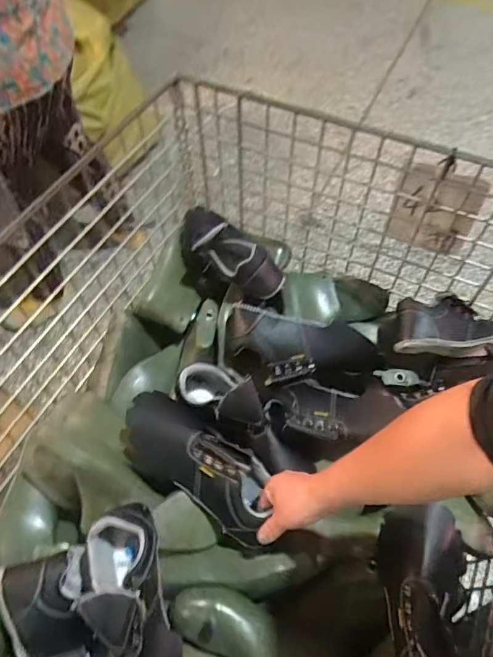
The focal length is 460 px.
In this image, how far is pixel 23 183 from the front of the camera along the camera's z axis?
49.80 inches

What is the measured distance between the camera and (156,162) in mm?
892

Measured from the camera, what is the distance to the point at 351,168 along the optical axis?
30.86 inches

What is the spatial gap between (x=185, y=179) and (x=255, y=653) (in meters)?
0.850

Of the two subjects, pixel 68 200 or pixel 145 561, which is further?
pixel 68 200

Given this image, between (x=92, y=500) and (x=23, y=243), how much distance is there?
3.114 feet

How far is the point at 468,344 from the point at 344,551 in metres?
0.418

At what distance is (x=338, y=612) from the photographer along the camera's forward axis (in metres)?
0.710

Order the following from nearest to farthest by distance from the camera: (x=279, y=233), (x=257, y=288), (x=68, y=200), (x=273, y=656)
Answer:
(x=273, y=656)
(x=257, y=288)
(x=279, y=233)
(x=68, y=200)

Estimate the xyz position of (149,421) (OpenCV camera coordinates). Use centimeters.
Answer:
(-15.4, 14.8, 73.3)

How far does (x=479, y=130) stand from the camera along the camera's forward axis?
2.235 metres

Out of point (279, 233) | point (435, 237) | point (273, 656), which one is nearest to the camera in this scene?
point (273, 656)

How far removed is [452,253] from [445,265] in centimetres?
3.5

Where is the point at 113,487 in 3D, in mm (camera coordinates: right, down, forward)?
(-198, 237, 686)

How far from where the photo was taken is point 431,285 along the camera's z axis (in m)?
0.911

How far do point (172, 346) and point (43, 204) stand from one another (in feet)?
2.159

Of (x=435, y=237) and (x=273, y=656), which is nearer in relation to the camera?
(x=273, y=656)

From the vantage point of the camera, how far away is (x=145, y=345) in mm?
955

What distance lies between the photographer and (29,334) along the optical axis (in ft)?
4.925

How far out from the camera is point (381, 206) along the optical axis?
32.32 inches

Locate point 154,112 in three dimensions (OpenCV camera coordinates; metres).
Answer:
(-0.162, -0.379, 0.810)

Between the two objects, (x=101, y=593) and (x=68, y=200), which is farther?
(x=68, y=200)

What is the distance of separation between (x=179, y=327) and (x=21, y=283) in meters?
0.850
